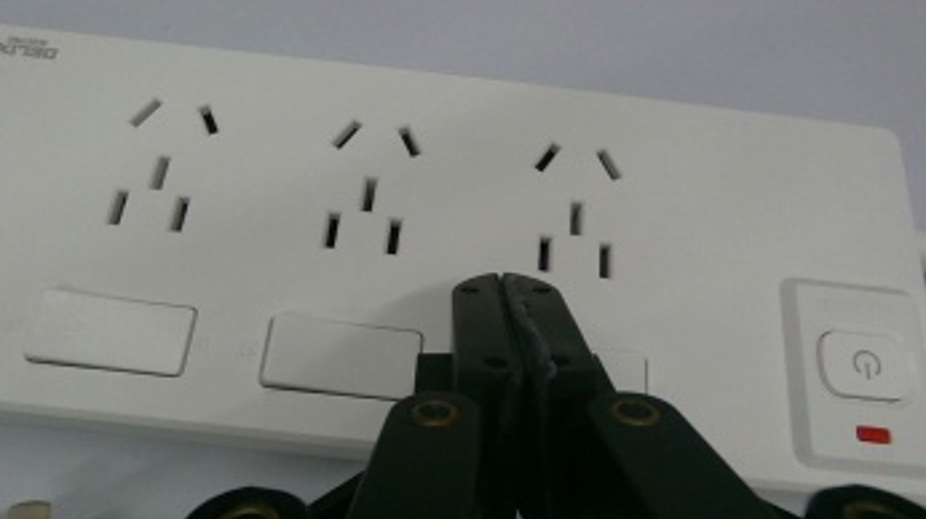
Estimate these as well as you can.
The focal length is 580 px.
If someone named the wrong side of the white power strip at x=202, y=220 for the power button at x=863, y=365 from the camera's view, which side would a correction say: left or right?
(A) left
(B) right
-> B
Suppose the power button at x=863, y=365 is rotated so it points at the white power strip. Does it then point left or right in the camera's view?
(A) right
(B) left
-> B
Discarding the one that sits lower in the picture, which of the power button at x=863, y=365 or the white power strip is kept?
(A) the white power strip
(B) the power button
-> A
